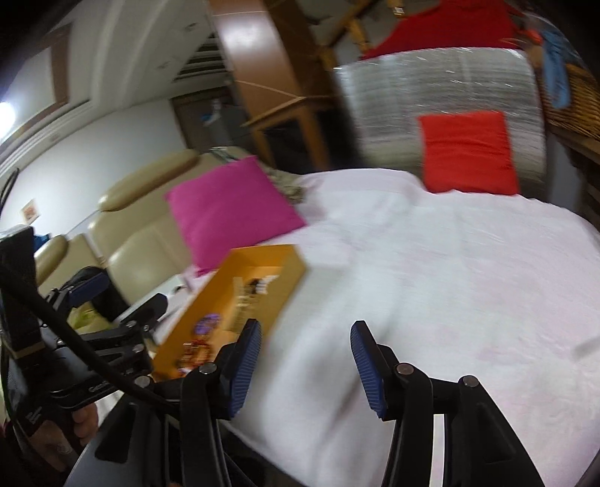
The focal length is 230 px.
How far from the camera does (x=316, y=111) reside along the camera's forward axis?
914mm

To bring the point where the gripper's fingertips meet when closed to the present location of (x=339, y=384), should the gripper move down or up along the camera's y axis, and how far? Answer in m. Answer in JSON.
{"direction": "down", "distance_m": 0.119}

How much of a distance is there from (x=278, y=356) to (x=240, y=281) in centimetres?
19.1

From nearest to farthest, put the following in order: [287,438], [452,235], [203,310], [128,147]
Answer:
[287,438] → [452,235] → [203,310] → [128,147]

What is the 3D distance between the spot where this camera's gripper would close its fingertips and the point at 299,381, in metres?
0.20

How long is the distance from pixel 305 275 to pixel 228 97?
529.0 centimetres

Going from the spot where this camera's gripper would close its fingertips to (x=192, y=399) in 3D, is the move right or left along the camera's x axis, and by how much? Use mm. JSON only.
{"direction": "left", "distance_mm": 40}

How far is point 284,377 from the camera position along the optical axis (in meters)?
0.30

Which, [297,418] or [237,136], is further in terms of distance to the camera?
[237,136]

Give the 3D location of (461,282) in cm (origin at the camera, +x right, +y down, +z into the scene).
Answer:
(25.8, 3.0, 31.3)

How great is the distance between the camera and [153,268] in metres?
0.66

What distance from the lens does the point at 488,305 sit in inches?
10.17

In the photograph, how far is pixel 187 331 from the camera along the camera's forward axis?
0.44 m

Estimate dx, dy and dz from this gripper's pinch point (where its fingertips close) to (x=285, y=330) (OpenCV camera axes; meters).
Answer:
(-0.032, 0.074, 0.244)

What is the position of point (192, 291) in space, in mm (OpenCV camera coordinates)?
(-322, 79, 610)

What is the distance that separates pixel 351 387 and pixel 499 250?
14.92 inches

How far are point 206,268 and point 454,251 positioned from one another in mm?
661

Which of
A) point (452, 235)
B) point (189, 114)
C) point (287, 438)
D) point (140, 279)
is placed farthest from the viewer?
point (189, 114)

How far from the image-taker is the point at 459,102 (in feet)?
2.01

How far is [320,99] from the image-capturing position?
2.979 feet

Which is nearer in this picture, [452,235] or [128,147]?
[452,235]

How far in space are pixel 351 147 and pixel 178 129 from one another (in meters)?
4.01

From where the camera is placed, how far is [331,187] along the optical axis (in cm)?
78.1

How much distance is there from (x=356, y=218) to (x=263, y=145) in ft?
2.68

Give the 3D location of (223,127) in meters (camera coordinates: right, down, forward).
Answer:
(-1.497, -2.554, 3.566)

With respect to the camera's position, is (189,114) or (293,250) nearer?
(293,250)

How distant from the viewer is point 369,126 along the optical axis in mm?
954
